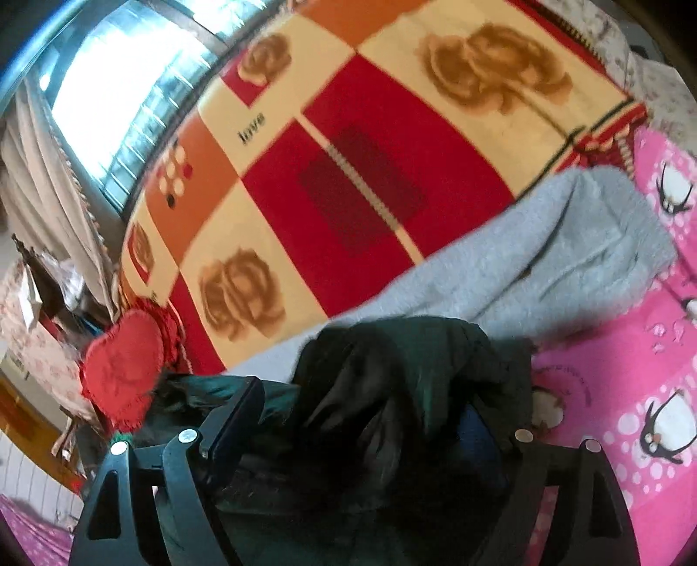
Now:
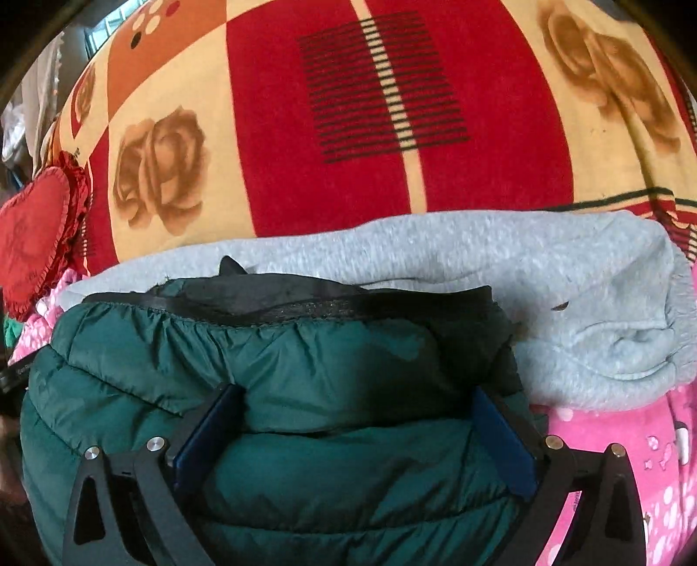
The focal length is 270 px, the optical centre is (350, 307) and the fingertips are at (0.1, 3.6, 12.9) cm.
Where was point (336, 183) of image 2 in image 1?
[362, 268]
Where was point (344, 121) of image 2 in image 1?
[350, 225]
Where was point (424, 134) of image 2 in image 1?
[401, 212]
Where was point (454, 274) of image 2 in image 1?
[447, 292]
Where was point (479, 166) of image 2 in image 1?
[441, 215]
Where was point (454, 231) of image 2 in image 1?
[440, 266]
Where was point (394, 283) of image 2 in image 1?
[414, 313]
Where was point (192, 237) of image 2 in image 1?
[285, 333]
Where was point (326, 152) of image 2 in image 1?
[348, 250]
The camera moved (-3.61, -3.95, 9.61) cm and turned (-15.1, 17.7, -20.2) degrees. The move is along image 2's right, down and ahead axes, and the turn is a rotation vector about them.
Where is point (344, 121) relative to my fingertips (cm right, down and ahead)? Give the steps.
Same point in image 1: (350, 225)
Lens distortion: too large to triangulate
Depth by eye ~ 16.6 cm
Right of the camera ~ -0.4 cm
Down from the camera ~ -13.9 cm
Offset = (right, down, depth) - fingertips = (-0.4, -13.9, 16.6) - (0.1, 3.6, 12.9) = (-0.5, -17.5, 3.7) cm
Would the fingertips close on that exact spot? no
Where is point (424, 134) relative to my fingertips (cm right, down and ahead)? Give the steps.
Same point in image 1: (401, 212)
Lens distortion: too large to triangulate
Depth by eye ~ 15.7 cm
Right of the camera ~ 5.3 cm
Down from the camera ~ -12.3 cm
Offset = (right, down, depth) - fingertips = (5.3, -12.3, 15.7) - (0.1, 3.6, 12.9) = (5.2, -15.9, 2.8) cm
Would the fingertips close on that exact spot? no
